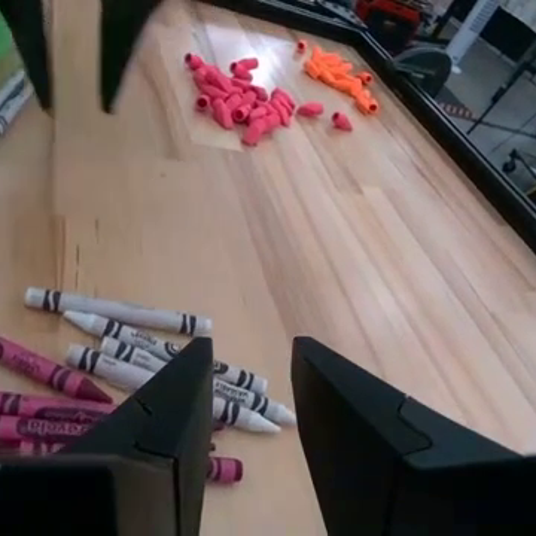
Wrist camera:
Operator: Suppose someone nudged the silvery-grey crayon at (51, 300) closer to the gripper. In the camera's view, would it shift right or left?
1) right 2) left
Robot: 1
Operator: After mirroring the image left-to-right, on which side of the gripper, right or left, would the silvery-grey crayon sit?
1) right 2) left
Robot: 1
